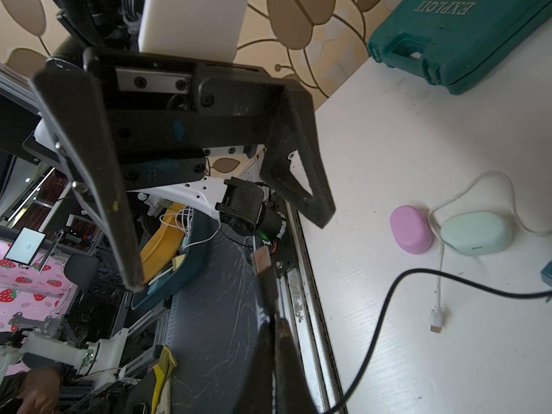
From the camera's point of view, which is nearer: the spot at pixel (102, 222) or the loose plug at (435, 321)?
The spot at pixel (102, 222).

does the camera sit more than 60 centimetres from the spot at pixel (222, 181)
No.

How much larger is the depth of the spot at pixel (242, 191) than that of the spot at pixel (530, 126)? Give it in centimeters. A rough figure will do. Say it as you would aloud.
Seventeen centimetres.

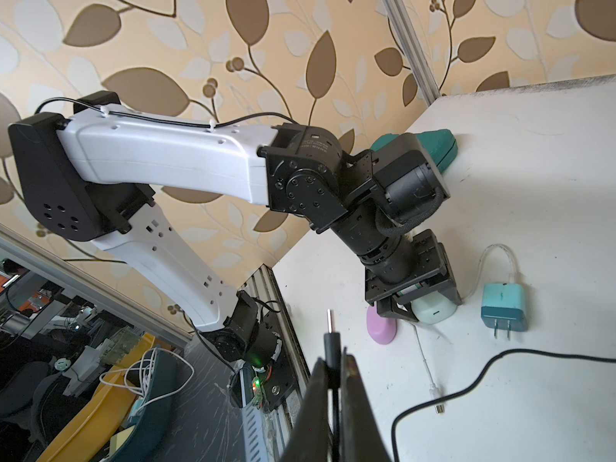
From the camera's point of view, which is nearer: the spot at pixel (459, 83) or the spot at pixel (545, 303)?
The spot at pixel (545, 303).

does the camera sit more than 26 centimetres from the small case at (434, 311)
Yes.

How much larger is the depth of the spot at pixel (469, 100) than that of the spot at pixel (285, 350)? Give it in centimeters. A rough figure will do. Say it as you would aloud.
Thirteen centimetres.

